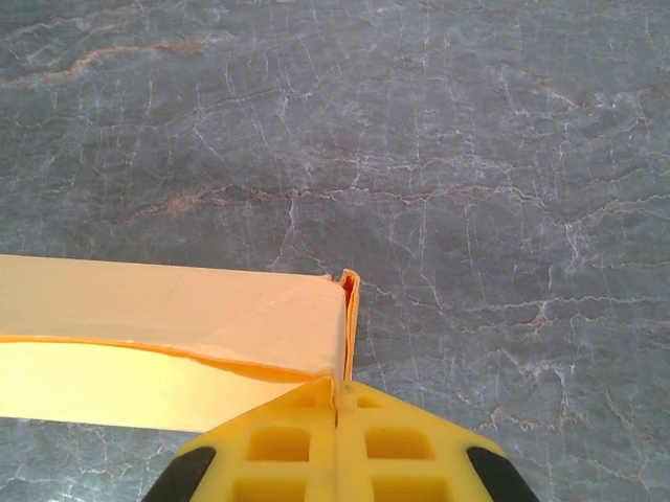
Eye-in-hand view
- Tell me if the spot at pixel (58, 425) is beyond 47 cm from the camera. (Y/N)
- N
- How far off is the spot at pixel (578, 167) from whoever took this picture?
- approx. 22 cm
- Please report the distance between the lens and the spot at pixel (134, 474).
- approx. 19 cm
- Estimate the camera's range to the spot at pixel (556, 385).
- approx. 20 cm
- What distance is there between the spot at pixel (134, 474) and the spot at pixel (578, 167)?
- approx. 27 cm
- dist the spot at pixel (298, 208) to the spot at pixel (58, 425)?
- approx. 16 cm
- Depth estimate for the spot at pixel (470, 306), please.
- approx. 21 cm
